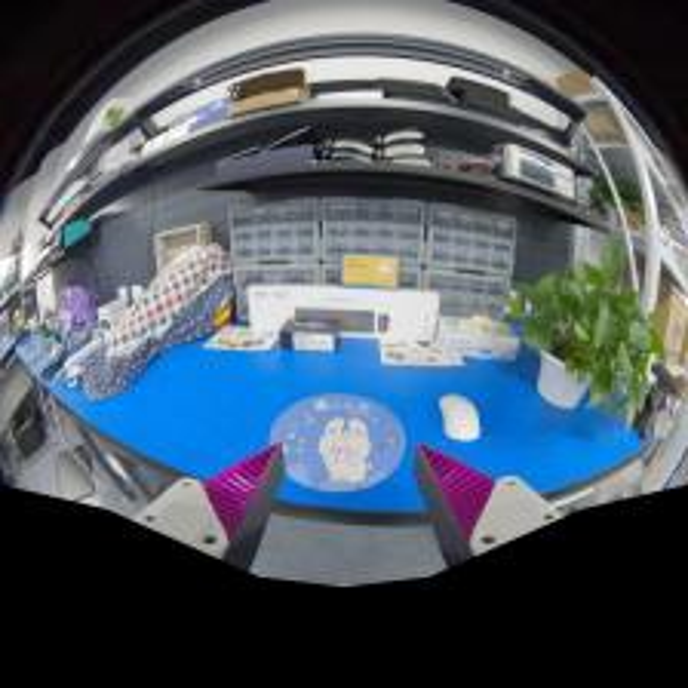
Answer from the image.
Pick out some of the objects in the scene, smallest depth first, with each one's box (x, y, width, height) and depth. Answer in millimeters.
1. round blue mouse pad: [270, 393, 135, 98]; 392 mm
2. white computer mouse: [439, 396, 40, 46]; 396 mm
3. small black box: [280, 319, 58, 34]; 656 mm
4. clear plastic drawer cabinet: [427, 203, 89, 73]; 656 mm
5. paper card: [341, 255, 58, 34]; 661 mm
6. paper card: [381, 338, 83, 28]; 670 mm
7. clear plastic drawer cabinet: [322, 197, 102, 67]; 681 mm
8. checkered cloth: [83, 246, 150, 153]; 692 mm
9. white electronic device: [249, 286, 190, 55]; 696 mm
10. clear plastic drawer cabinet: [227, 200, 92, 64]; 722 mm
11. paper card: [203, 326, 77, 24]; 756 mm

